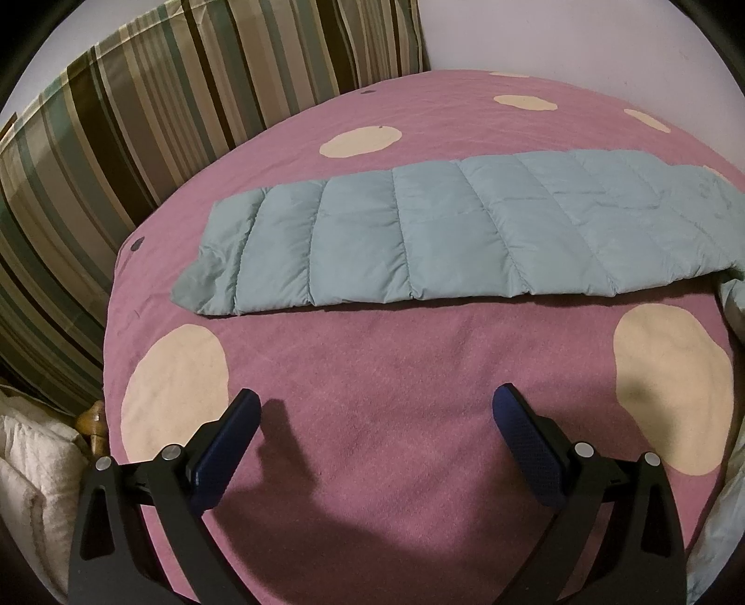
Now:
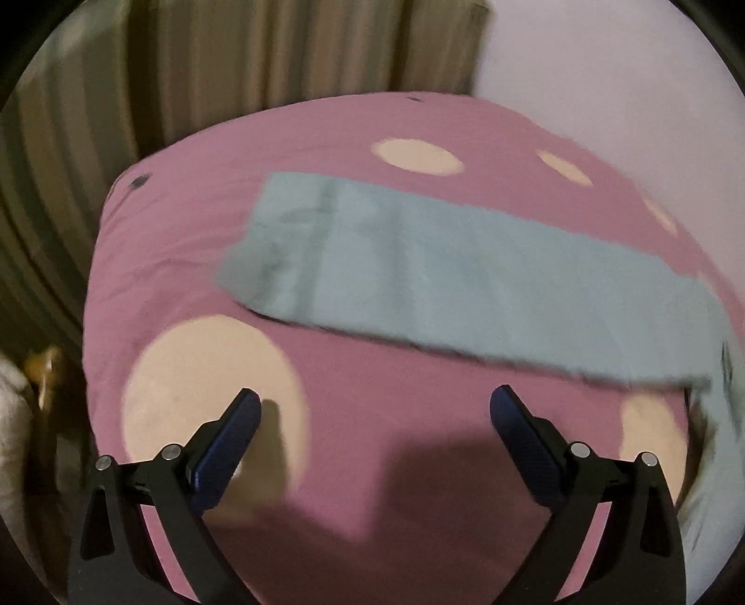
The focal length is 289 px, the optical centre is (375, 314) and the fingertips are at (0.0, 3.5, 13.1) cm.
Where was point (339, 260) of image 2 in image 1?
[260, 253]
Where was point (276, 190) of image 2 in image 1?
[218, 214]
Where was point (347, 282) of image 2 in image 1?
[265, 269]
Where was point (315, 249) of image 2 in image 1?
[243, 251]
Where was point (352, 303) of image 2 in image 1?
[268, 286]
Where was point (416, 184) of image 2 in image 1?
[353, 167]
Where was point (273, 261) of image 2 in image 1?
[215, 272]
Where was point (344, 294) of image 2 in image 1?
[263, 280]
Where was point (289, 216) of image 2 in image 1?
[228, 232]
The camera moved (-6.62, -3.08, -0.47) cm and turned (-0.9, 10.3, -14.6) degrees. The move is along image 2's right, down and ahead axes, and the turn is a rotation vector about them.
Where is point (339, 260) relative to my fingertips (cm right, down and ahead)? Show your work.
In image 1: (260, 253)
Lens distortion: small
Corrected for the turn = (260, 253) rotated by (0.9, -10.3, 14.6) degrees = (217, 206)
Shift in x = 217 - 339 = -122 px
Pixels from centre = 217 - 375 = -158 px
Depth = (focal length * move right - pixels from centre * move ahead) / shift = (289 * (-6.62) - (-158) * (-0.47)) / (-122) = (-1913.18 - 74.26) / (-122) = -1987.44 / (-122) = 16.3 cm
Right of the camera = (x - centre x) * depth / focal length = (339 - 375) * 16.3 / 289 = -2.0 cm
Down from the camera = (y - centre y) * depth / focal length = (260 - 314) * 16.3 / 289 = -3.0 cm
Offset = (right, down, depth) - fingertips = (-2.0, -3.0, 16.3) - (0.0, 3.5, 13.1) = (-2.0, -6.5, 3.2) cm
Would closing now pinch that exact spot? no
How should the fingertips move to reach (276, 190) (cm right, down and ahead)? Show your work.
In image 1: (218, 214)
Lens distortion: too large to triangulate
Estimated depth ~ 17.7 cm
Right of the camera ~ -6.8 cm
Down from the camera ~ -8.6 cm
Offset = (right, down, depth) - fingertips = (-6.8, -8.6, 17.7) - (0.0, 3.5, 13.1) = (-6.8, -12.1, 4.6) cm
Would closing now pinch that exact spot? no
